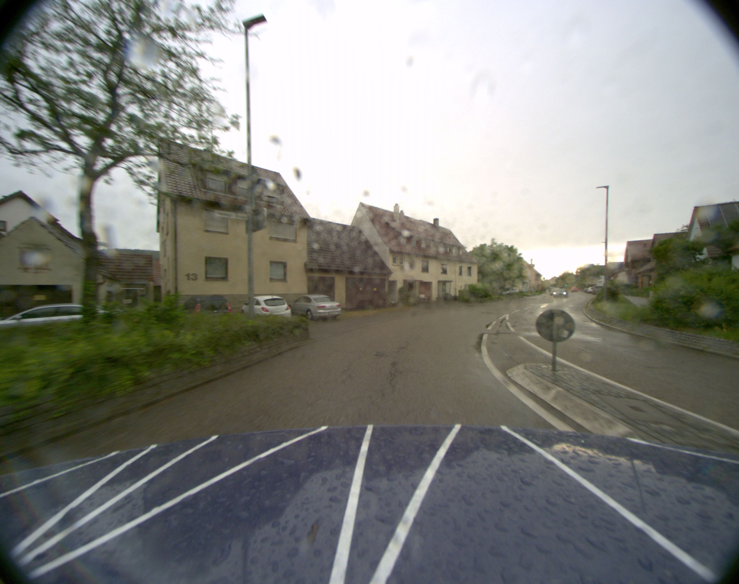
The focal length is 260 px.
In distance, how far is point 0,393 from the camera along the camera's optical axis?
2.74m

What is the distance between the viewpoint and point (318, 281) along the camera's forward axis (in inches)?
790

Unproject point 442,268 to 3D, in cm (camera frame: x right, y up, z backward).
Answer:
(858, 320, -3131)

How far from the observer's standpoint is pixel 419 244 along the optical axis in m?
29.5

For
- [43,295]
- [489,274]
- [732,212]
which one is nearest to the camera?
[43,295]

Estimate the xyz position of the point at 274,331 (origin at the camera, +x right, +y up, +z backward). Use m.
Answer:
(-2.49, -0.93, -6.68)

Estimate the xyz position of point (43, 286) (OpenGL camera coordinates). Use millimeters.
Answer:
(-14256, 375, -11286)

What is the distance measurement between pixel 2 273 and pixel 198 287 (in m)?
6.68

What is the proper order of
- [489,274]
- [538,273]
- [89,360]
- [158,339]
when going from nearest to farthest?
[89,360] → [158,339] → [489,274] → [538,273]

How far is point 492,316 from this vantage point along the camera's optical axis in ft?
56.2

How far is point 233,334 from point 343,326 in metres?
6.96

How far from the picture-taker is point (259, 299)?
14129 millimetres

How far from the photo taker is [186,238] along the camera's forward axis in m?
14.5

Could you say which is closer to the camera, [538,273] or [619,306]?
[619,306]

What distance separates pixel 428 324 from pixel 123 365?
11481 mm

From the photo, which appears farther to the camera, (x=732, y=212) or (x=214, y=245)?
(x=732, y=212)

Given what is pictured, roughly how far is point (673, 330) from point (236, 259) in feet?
68.8

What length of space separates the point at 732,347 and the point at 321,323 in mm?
14967

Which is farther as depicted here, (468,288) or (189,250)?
(468,288)

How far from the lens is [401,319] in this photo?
590 inches

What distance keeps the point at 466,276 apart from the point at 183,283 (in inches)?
1222

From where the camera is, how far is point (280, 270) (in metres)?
18.4

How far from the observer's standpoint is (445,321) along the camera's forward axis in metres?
14.2
